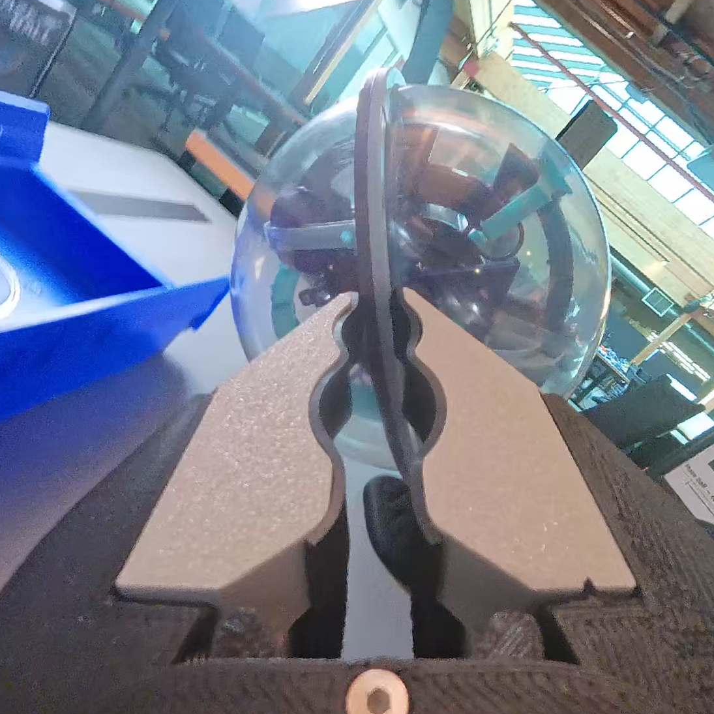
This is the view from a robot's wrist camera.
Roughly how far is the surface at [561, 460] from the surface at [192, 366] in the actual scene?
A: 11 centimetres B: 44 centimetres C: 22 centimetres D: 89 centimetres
B
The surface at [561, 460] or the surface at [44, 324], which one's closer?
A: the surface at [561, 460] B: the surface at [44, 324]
A
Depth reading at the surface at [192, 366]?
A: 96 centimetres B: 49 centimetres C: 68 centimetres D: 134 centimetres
B
